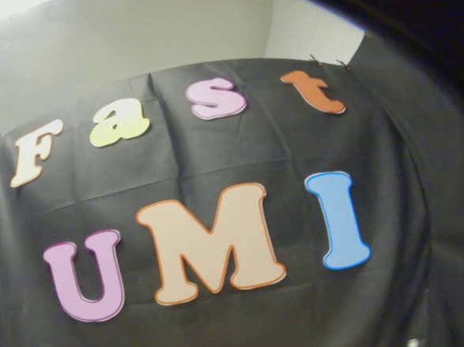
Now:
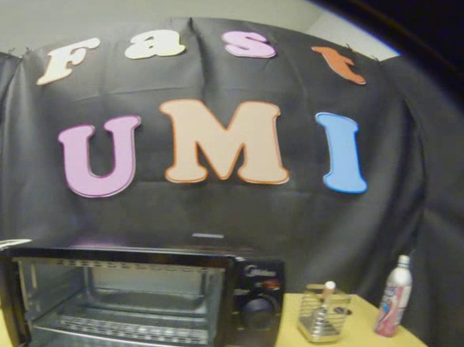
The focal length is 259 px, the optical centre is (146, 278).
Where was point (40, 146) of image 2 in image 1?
[28, 263]
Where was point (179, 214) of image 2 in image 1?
[176, 333]
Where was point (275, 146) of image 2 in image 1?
[266, 237]
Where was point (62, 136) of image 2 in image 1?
[46, 255]
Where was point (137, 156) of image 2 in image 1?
[124, 278]
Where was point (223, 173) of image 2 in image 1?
[215, 287]
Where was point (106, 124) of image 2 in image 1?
[86, 242]
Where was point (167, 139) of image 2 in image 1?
[150, 255]
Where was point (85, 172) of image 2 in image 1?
[77, 296]
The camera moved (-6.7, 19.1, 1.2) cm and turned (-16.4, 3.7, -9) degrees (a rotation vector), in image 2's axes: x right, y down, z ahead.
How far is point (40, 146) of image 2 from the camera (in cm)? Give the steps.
Same point in image 1: (28, 263)
Lens distortion: too large to triangulate
Estimated depth ≈ 77.6 cm
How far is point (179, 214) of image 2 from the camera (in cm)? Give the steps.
Same point in image 1: (176, 333)
Lens distortion: too large to triangulate
Estimated depth ≈ 72.6 cm
